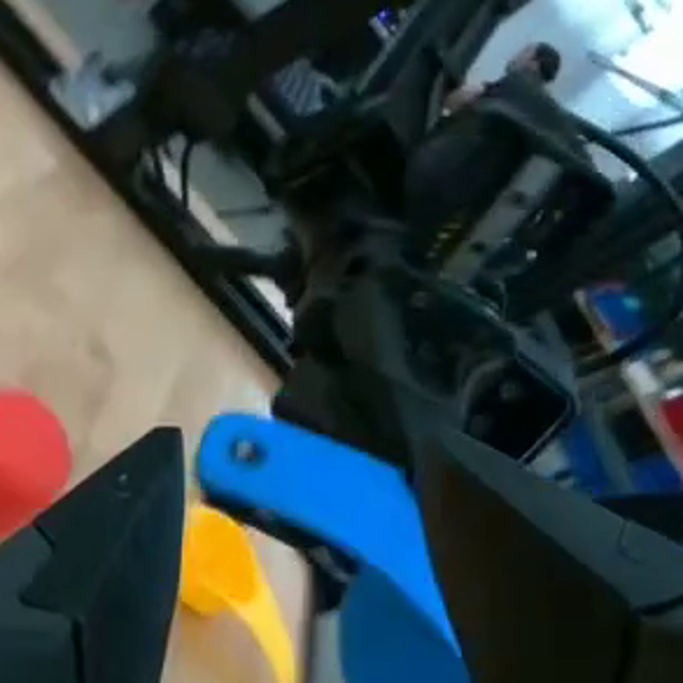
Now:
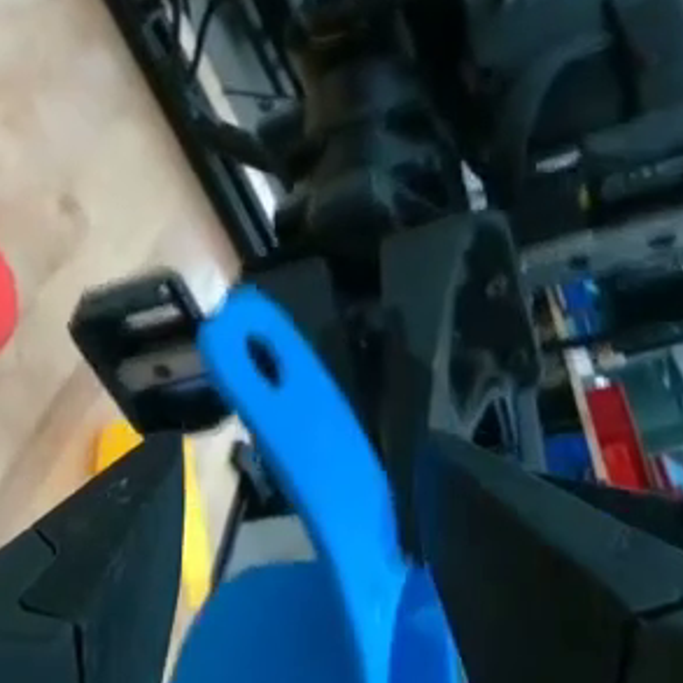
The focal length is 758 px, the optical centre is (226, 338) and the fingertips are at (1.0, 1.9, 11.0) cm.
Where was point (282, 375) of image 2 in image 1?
[267, 453]
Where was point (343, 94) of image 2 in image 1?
[322, 220]
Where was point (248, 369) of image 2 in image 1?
[232, 462]
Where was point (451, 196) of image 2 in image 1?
[414, 274]
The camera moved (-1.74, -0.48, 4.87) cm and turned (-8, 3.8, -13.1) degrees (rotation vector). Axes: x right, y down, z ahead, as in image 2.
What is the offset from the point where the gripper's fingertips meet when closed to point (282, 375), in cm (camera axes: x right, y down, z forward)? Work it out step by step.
In image 1: (267, 453)
Lens distortion: small
Without the rotation = (267, 453) rotated by (8, -3.8, 13.1) degrees = (202, 348)
Parallax in x = 202 − 282 = -80 px
Pixels from centre = 202 − 226 = -24 px
Depth = (focal length × move right − pixels from centre × move ahead) / parallax = (758 × (-1.74) − (-24) × 4.87) / (-80) = (-1318.92 − (-116.88)) / (-80) = -1202.04 / (-80) = 15.0 cm
Right of the camera = (x − centre x) × depth / focal length = (282 − 226) × 15.0 / 758 = 1.1 cm
Down from the camera = (y − centre y) × depth / focal length = (375 − 338) × 15.0 / 758 = 0.7 cm
Offset = (right, down, depth) − fingertips = (1.1, 0.7, 15.0) − (1.0, 1.9, 11.0) = (0.1, -1.2, 4.0) cm
Is that point where the fingertips would close? no
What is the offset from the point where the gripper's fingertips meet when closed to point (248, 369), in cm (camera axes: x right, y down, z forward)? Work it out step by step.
In image 1: (232, 462)
Lens distortion: small
Without the rotation = (232, 462) rotated by (8, -3.8, 13.1) degrees = (166, 349)
Parallax in x = 166 − 248 = -82 px
Pixels from centre = 166 − 226 = -60 px
Depth = (focal length × move right − pixels from centre × move ahead) / parallax = (758 × (-1.74) − (-60) × 4.87) / (-82) = (-1318.92 − (-292.2)) / (-82) = -1026.72 / (-82) = 12.5 cm
Right of the camera = (x − centre x) × depth / focal length = (248 − 226) × 12.5 / 758 = 0.4 cm
Down from the camera = (y − centre y) × depth / focal length = (369 − 338) × 12.5 / 758 = 0.5 cm
Offset = (right, down, depth) − fingertips = (0.4, 0.5, 12.5) − (1.0, 1.9, 11.0) = (-0.6, -1.4, 1.5) cm
Is that point where the fingertips would close? no
